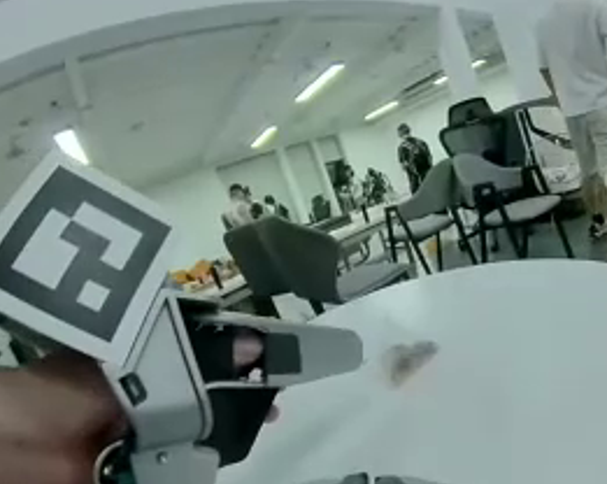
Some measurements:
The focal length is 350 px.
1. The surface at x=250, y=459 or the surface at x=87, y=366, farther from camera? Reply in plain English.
Between the surface at x=250, y=459 and the surface at x=87, y=366, the object deeper in the scene is the surface at x=250, y=459.
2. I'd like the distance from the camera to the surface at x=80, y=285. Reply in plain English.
Relative to the camera, the surface at x=80, y=285 sits at a depth of 120 millimeters.
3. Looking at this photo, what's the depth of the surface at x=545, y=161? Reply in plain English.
In this image, the depth of the surface at x=545, y=161 is roughly 2639 millimeters.
